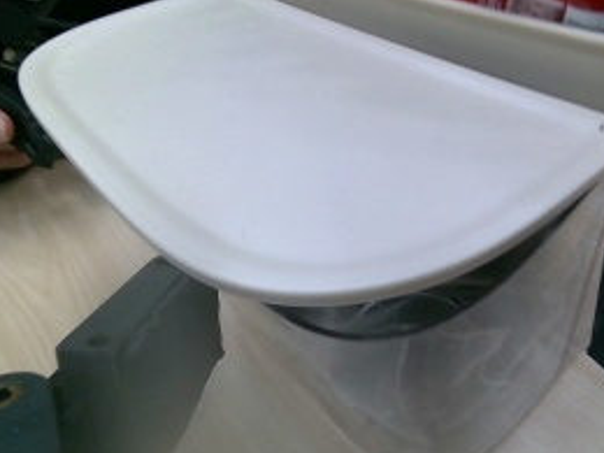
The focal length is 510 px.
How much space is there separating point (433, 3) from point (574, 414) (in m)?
0.15

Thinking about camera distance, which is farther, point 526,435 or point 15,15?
point 15,15

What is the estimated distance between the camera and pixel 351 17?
15.8 cm

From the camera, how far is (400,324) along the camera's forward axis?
106 mm

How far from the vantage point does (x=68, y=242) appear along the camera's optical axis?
32.5cm

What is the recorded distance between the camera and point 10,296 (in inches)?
12.10

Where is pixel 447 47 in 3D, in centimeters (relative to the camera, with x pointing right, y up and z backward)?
(3.7, 4.6, -12.7)

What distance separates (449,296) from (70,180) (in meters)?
0.33

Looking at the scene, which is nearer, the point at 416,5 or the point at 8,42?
the point at 416,5

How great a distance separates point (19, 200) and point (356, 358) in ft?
1.09

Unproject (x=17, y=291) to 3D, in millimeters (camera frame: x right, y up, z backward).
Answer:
(-161, -38, -308)

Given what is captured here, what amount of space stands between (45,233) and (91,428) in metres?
0.30

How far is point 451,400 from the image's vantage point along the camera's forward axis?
0.423 feet

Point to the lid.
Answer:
(321, 156)

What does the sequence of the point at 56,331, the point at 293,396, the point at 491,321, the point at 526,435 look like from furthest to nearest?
the point at 56,331 > the point at 293,396 > the point at 526,435 > the point at 491,321

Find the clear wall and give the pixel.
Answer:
(451, 414)

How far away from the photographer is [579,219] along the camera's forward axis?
11.1 cm

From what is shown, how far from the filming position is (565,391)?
18.0cm

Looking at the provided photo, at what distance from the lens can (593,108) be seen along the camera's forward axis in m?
0.11
